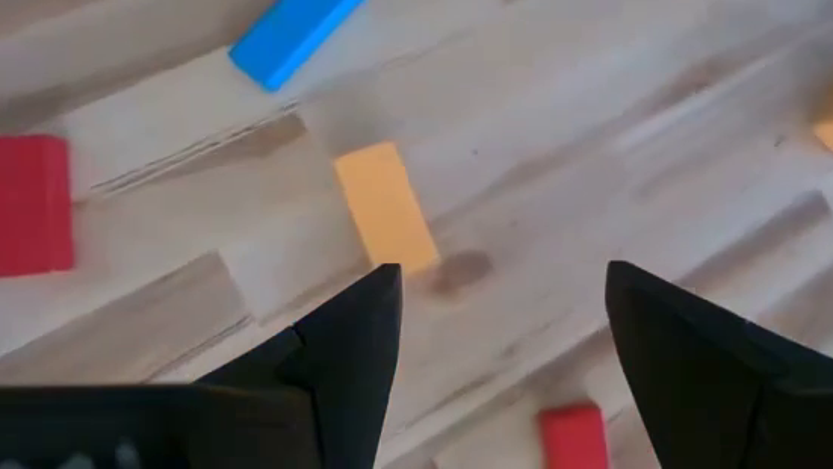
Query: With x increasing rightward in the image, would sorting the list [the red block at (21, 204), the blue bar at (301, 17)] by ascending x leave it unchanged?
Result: yes
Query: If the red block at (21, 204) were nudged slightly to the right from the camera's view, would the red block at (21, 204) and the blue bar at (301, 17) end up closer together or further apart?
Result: closer together
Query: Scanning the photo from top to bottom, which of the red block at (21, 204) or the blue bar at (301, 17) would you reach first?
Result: the blue bar
